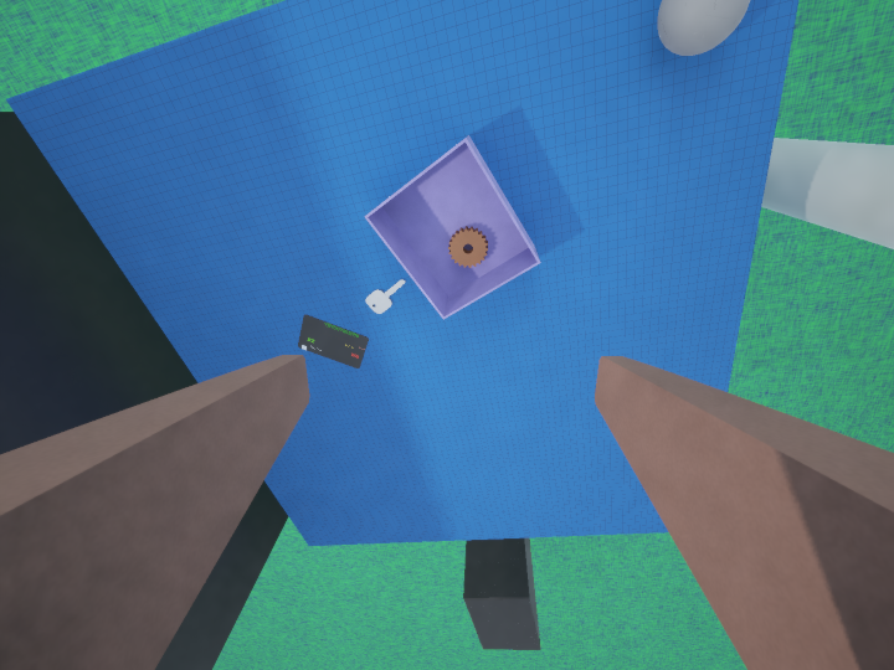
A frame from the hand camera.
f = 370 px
Getting the fingertips onto the gear at (x=465, y=240) requires moving 1.4 cm to the right, 3.0 cm up and 28.0 cm forward.
Getting the fingertips onto the bin at (x=443, y=214) requires moving 0.8 cm to the left, 5.6 cm up and 28.8 cm forward.
Getting the fingertips onto the ball at (x=698, y=24) requires moving 17.0 cm to the right, 18.0 cm up and 19.6 cm forward.
Getting the fingertips onto the spot at (x=389, y=101) requires moving 5.8 cm to the left, 15.4 cm up and 27.3 cm forward.
Getting the fingertips onto the spot at (x=256, y=242) requires moving 22.3 cm to the left, 2.5 cm up and 31.6 cm forward.
Getting the fingertips onto the spot at (x=512, y=78) requires moving 5.2 cm to the right, 16.8 cm up and 26.1 cm forward.
